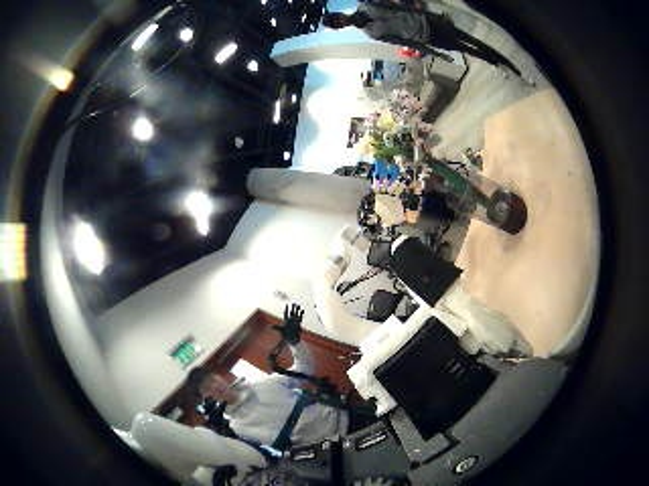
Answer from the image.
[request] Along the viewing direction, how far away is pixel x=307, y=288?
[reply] ~1.98 m
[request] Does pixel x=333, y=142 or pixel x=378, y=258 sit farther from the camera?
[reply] pixel x=333, y=142
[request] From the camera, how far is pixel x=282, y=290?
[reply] ~1.94 m
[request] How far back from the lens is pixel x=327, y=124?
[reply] ~3.28 m
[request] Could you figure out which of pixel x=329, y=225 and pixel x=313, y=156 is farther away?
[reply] pixel x=313, y=156
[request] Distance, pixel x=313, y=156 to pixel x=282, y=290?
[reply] ~3.33 m
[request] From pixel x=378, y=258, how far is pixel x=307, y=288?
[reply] ~1.13 m
